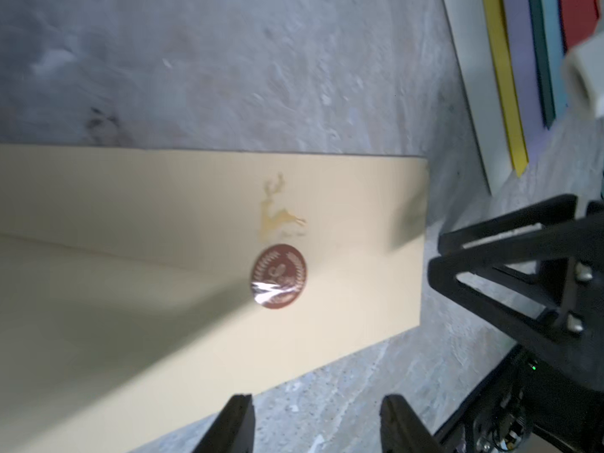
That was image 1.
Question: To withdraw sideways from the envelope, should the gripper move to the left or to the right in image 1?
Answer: right

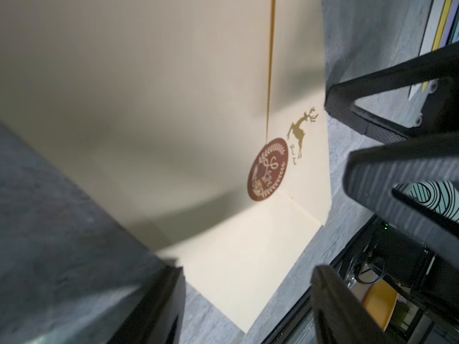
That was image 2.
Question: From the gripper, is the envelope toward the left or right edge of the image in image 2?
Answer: left

